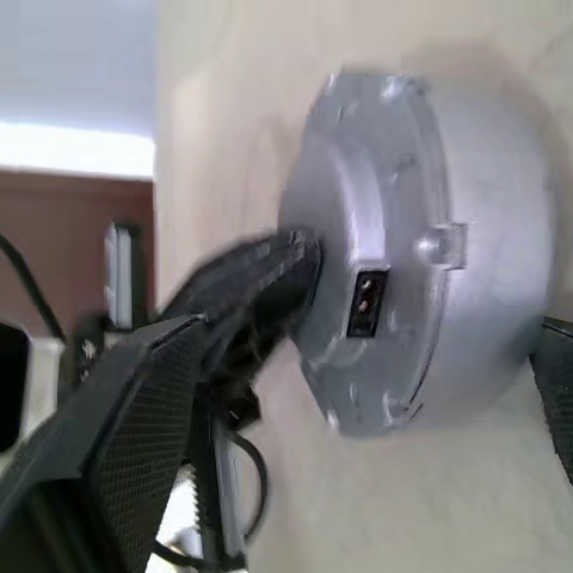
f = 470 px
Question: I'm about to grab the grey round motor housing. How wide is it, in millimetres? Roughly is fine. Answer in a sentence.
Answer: I'd estimate 50 mm.

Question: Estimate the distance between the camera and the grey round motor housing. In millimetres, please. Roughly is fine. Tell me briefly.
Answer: Close to 81 mm.

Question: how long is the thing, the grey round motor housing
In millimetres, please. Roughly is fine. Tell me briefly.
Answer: Maybe 70 mm.

